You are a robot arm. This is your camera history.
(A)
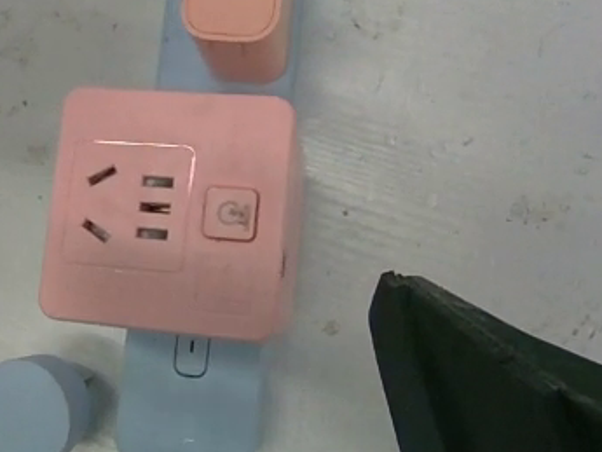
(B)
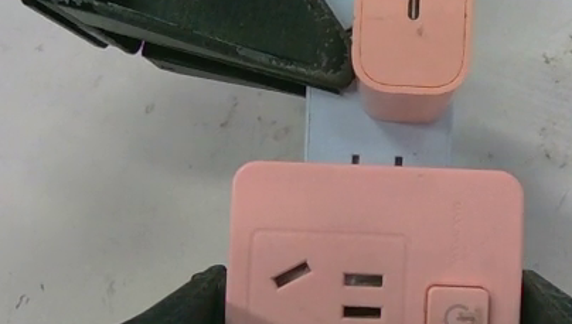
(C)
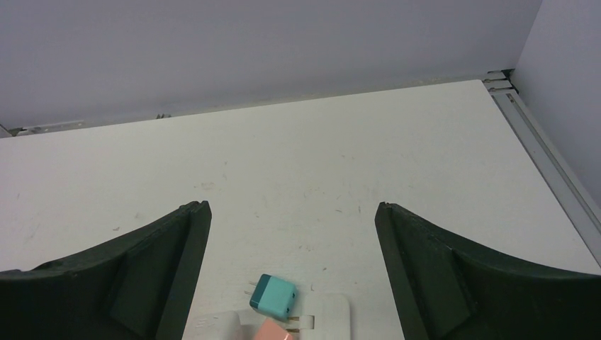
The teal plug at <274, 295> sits 358 mm from the camera.
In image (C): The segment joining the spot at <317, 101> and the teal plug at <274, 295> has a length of 401 mm.
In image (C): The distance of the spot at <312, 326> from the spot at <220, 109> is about 512 mm.
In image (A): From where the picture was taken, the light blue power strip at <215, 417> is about 234 mm away.
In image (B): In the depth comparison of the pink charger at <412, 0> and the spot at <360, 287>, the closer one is the spot at <360, 287>.
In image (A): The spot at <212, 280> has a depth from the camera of 177 mm.
